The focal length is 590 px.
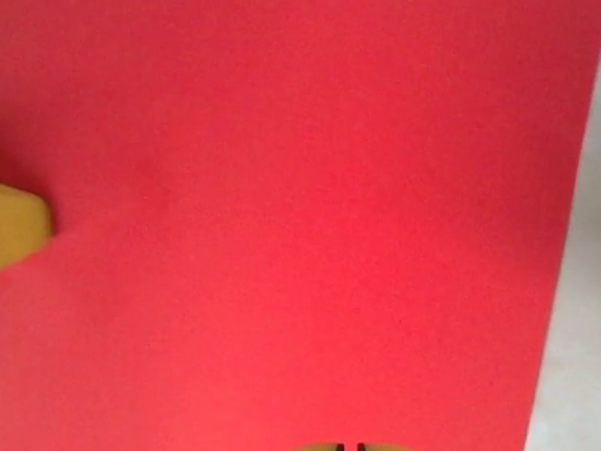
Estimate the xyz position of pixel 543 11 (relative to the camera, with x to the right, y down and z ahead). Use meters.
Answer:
(0.058, -0.051, 0.137)

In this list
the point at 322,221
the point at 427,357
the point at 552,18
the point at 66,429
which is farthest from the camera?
the point at 66,429

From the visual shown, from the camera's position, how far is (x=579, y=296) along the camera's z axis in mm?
131

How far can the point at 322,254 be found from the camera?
17.7 centimetres

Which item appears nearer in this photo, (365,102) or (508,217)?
(508,217)

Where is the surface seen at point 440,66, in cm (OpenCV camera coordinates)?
(3.7, -4.2, 15.4)

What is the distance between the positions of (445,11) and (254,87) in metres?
0.059

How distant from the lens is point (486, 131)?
14.6 cm

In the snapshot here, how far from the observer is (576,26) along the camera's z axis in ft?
0.434

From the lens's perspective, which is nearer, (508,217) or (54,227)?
(508,217)

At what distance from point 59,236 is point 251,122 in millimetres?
71

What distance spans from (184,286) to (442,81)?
9.9 cm

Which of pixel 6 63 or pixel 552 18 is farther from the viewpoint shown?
pixel 6 63

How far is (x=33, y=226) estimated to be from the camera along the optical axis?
188 mm

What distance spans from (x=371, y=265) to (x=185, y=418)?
81mm

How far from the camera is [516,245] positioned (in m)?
0.141

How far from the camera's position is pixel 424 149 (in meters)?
0.157

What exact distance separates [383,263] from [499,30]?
2.66 inches

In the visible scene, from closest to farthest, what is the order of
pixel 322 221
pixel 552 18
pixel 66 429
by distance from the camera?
pixel 552 18, pixel 322 221, pixel 66 429

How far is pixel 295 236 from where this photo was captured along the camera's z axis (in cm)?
18.0

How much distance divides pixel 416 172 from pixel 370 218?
0.019 metres

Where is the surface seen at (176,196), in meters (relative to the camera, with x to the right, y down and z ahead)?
(-0.038, -0.009, 0.186)

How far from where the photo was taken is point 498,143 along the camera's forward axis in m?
0.144
